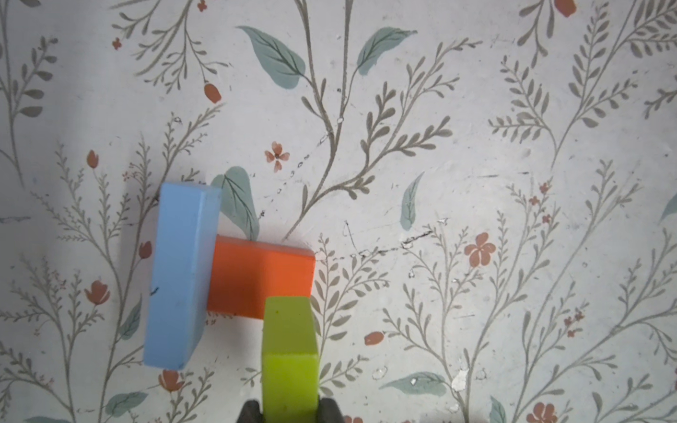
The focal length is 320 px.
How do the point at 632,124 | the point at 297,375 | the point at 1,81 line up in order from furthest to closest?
1. the point at 632,124
2. the point at 1,81
3. the point at 297,375

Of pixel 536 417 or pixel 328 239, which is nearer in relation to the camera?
pixel 328 239

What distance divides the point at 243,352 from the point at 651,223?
0.649 feet

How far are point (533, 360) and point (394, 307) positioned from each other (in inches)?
2.91

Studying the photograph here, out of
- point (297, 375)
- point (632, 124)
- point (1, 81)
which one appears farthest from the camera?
point (632, 124)

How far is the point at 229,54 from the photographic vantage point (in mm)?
139

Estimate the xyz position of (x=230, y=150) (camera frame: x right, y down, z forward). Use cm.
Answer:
(-5.0, -2.5, 14.2)

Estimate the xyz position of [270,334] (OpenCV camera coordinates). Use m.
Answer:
(-0.019, 0.032, 0.085)

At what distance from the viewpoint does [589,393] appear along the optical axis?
17.4 centimetres

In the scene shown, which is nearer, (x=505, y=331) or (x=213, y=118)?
(x=213, y=118)

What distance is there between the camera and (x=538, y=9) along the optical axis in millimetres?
155

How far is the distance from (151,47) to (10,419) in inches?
7.38

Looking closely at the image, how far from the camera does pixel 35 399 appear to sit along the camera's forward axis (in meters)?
0.14

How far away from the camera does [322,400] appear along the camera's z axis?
8.6 cm

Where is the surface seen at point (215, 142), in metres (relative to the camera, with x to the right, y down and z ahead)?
(-0.056, -0.029, 0.140)

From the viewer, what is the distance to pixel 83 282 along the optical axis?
137mm

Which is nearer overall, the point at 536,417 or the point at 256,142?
the point at 256,142

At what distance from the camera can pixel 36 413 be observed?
5.43 inches

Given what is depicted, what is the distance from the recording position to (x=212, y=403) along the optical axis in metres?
0.15

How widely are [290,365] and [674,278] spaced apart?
0.19m

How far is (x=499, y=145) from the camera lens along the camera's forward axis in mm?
157

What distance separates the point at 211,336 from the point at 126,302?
1.70 inches

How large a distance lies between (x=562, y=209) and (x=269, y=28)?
0.497 ft
